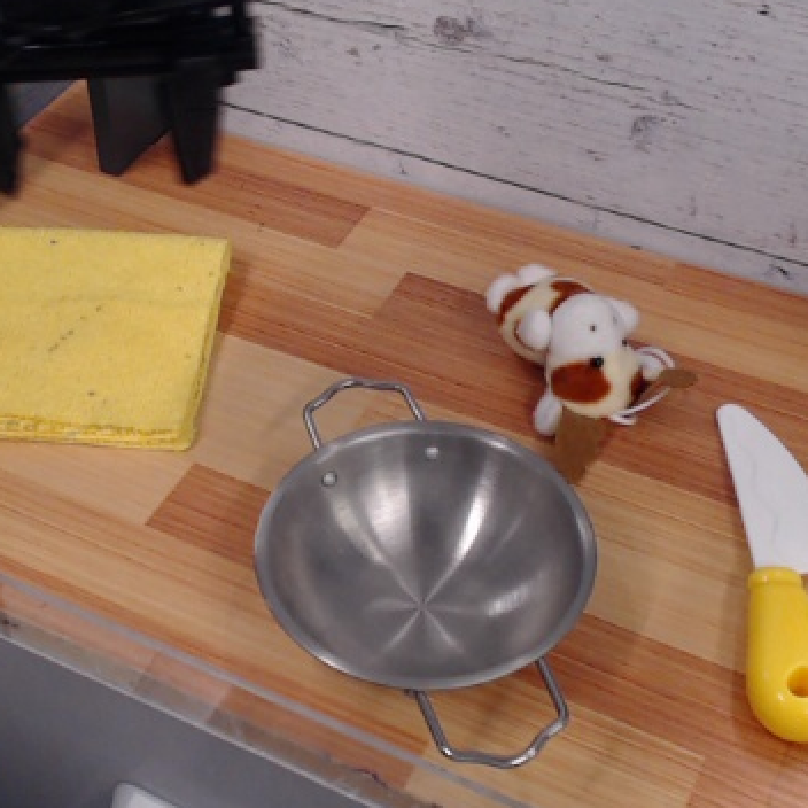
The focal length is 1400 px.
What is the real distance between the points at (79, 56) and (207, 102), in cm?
3.7
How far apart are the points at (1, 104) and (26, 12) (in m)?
0.06
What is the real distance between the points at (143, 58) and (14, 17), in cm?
3.8
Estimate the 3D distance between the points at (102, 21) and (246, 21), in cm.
4.2
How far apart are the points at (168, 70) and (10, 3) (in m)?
0.04
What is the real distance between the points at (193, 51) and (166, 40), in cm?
1.2
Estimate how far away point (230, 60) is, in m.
0.39
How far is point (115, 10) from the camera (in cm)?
36.3
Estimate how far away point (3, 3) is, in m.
0.36
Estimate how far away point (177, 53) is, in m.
0.38
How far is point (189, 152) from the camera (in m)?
0.41
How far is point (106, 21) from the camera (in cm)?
36.4
